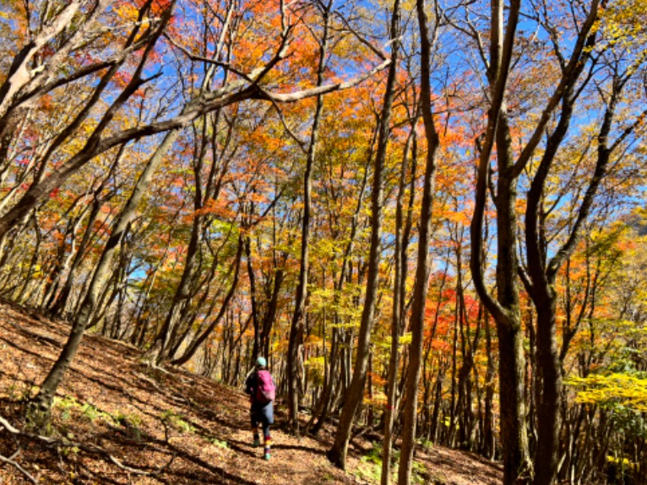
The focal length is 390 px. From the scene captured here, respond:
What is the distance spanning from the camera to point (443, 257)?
17876mm

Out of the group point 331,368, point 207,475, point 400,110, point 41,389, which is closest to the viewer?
point 41,389

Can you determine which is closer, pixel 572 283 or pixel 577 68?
pixel 577 68

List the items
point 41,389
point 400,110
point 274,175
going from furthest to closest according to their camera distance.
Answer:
1. point 274,175
2. point 400,110
3. point 41,389

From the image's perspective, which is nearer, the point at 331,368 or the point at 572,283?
the point at 331,368

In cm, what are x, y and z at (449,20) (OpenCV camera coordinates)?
(230, -404, 724)

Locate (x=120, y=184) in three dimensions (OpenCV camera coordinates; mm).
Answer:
(-7464, -2126, 14476)

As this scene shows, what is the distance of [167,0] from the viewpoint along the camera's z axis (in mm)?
9202

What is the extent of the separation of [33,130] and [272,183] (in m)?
8.00

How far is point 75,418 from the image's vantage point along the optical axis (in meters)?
5.14

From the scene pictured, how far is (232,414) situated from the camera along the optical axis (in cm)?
930

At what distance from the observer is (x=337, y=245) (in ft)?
37.4

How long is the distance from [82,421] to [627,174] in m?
9.90

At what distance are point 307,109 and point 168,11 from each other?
9.78 meters

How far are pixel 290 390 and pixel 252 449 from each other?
1.77m

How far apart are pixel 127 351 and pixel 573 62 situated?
1374 cm

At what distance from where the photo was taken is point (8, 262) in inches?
664

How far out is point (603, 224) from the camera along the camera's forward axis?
40.5 ft

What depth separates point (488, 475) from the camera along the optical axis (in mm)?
12498

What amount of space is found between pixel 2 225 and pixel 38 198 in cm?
25

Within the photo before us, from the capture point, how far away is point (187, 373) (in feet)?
44.7

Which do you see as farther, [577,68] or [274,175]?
[274,175]

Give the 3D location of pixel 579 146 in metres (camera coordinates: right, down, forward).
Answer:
(7.05, -2.65, 10.94)
